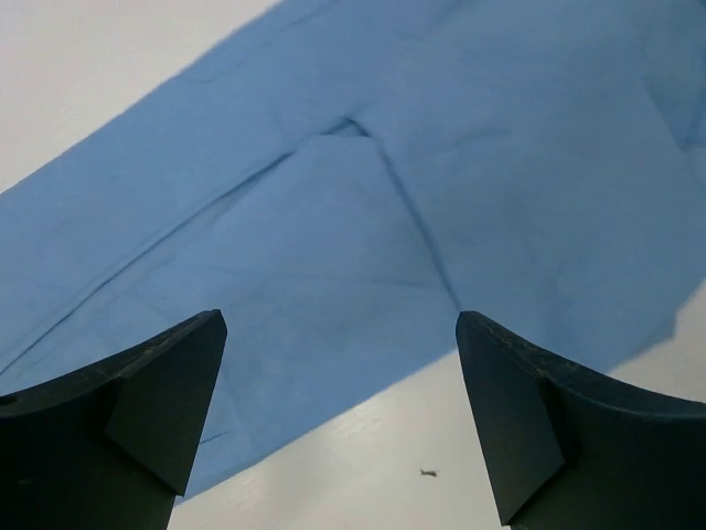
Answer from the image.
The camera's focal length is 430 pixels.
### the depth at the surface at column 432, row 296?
29.6 centimetres

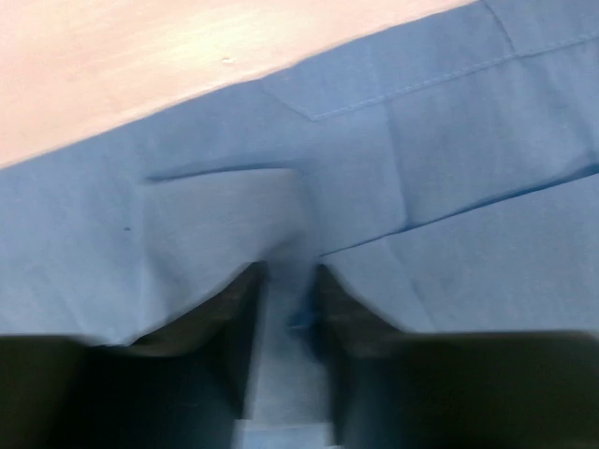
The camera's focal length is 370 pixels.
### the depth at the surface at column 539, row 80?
11.3 centimetres

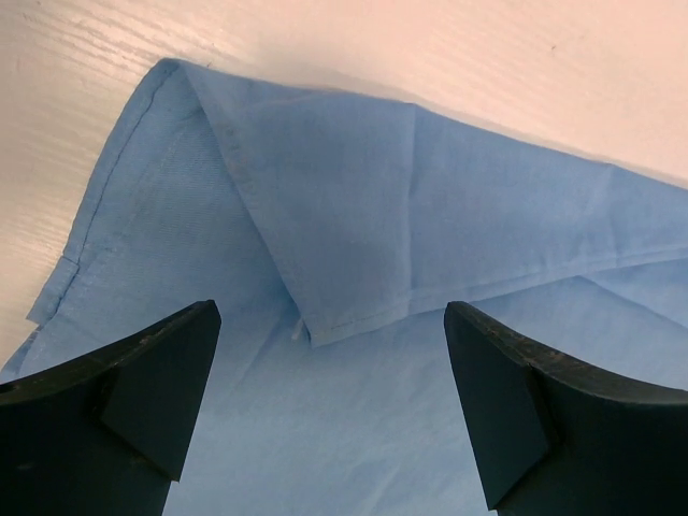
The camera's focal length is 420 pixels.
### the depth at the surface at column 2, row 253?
16.7 centimetres

